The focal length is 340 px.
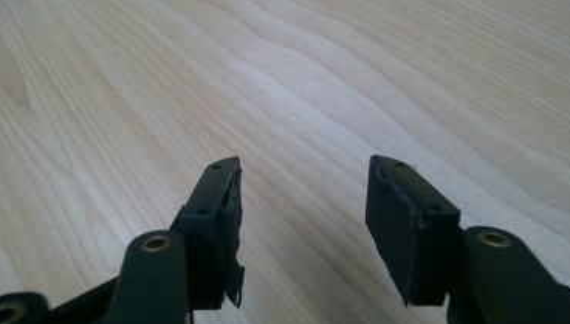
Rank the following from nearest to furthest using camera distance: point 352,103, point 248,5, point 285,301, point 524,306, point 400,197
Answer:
point 524,306 < point 400,197 < point 285,301 < point 352,103 < point 248,5

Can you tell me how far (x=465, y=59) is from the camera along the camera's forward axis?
0.478 ft

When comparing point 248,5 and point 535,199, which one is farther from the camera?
point 248,5

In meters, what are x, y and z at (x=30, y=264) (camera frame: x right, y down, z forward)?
(-0.101, 0.041, 0.130)

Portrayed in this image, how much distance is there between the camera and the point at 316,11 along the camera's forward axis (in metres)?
0.166

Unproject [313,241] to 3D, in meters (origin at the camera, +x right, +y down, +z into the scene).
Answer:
(0.010, 0.029, 0.122)

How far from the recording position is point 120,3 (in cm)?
18.5

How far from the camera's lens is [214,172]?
90 millimetres

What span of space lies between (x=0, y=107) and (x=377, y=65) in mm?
185

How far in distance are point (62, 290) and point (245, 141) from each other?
90 mm

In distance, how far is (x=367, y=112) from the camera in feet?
0.461

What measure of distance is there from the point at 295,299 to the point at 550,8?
166mm

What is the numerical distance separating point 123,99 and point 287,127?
8.1 centimetres

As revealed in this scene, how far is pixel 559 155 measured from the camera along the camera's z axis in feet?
0.410

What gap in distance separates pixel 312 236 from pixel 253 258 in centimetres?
2.3

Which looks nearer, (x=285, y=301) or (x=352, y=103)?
(x=285, y=301)

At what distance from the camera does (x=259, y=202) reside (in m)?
0.130

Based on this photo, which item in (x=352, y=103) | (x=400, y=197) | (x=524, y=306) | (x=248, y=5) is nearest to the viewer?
(x=524, y=306)

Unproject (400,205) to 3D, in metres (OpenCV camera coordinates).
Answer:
(0.026, 0.010, 0.076)

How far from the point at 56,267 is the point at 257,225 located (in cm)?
8.1

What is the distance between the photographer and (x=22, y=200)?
0.142 m

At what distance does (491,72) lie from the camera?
0.142 m

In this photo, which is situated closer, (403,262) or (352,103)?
(403,262)
